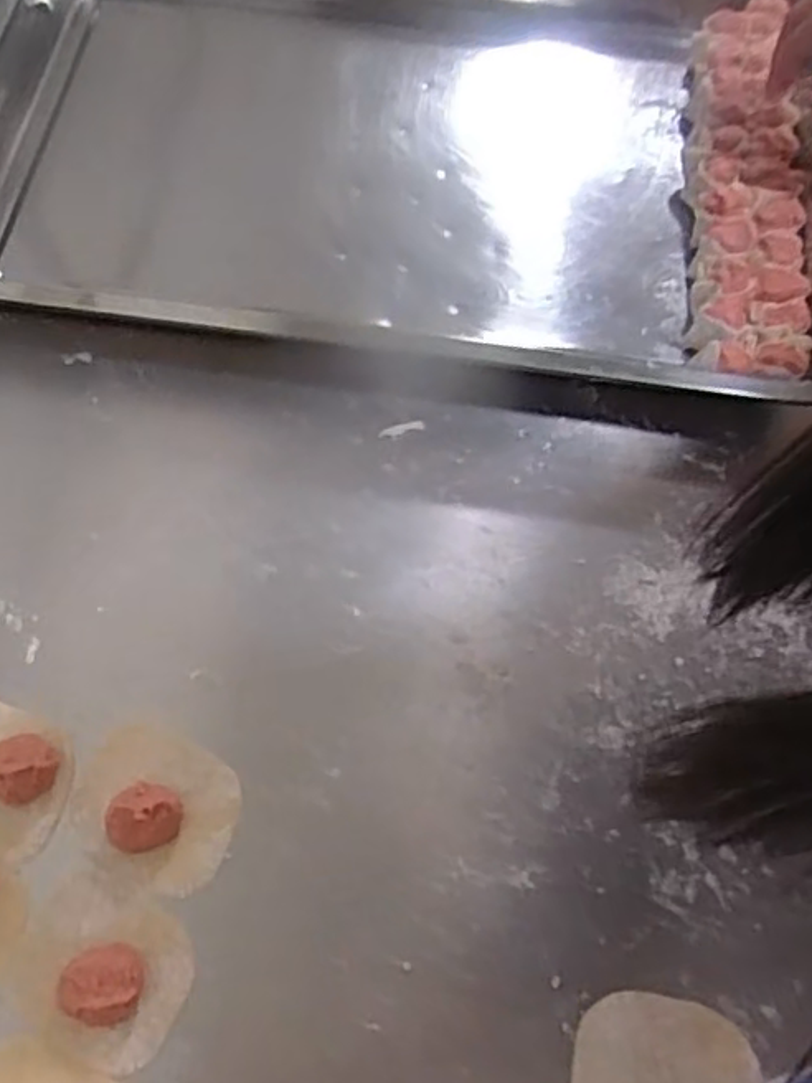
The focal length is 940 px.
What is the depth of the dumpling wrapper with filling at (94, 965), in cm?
44.9
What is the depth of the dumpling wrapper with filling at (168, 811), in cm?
47.8
